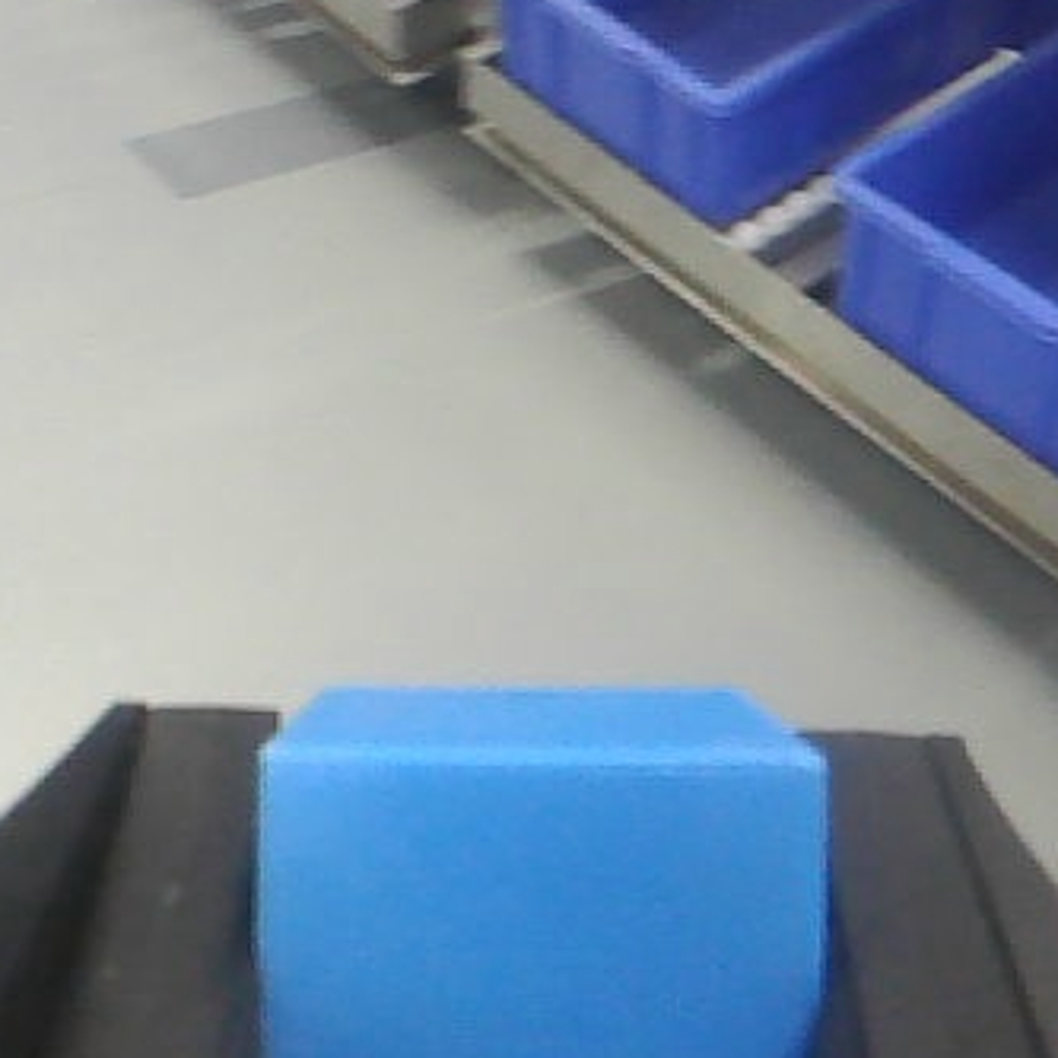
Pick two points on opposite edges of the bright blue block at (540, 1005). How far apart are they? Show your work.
True size ≈ 3.5 cm
Edge pixels: (261, 1003), (817, 1007)
Size in the image = √((817 − 261)² + (1007 − 1003)²) = 556 px
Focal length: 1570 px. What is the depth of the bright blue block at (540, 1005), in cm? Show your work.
Distance from the camera = focal length × true size / size in the image = 1570 × 3.5 / 556 = 9.9 cm
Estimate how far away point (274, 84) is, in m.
2.022
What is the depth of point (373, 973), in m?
0.098
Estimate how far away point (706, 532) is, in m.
1.551
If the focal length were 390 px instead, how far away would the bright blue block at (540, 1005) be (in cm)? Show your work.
Distance from the camera = focal length × true size / size in the image = 390 × 3.5 / 556 = 2.5 cm
